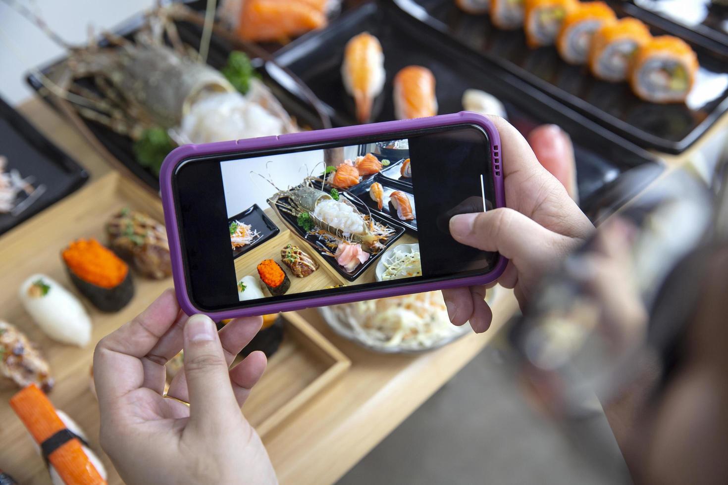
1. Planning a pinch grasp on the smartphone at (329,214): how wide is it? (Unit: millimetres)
~78 millimetres
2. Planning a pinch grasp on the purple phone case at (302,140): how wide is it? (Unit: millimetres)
~79 millimetres
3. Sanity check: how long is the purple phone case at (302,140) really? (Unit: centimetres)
~15.2 centimetres
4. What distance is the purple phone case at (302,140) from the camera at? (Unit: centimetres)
~30.5 centimetres
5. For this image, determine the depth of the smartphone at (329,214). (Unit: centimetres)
~31.2 centimetres
